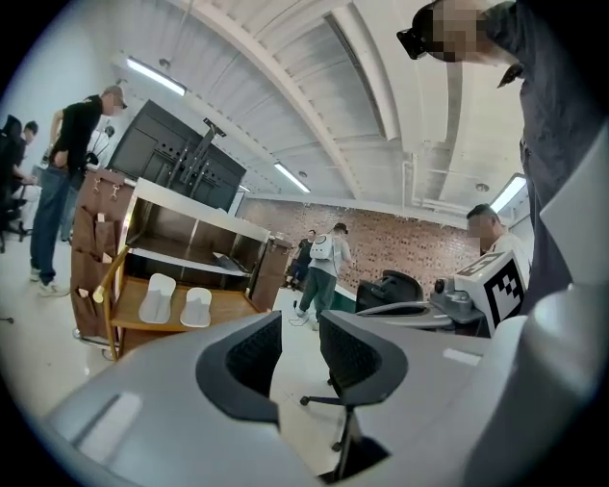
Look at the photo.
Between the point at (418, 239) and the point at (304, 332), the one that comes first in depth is the point at (304, 332).
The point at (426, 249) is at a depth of 8.3 ft.
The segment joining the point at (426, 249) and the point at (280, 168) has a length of 11.7 ft.
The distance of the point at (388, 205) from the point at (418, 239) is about 3.5 ft.
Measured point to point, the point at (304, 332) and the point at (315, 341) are 0.6 ft apart.
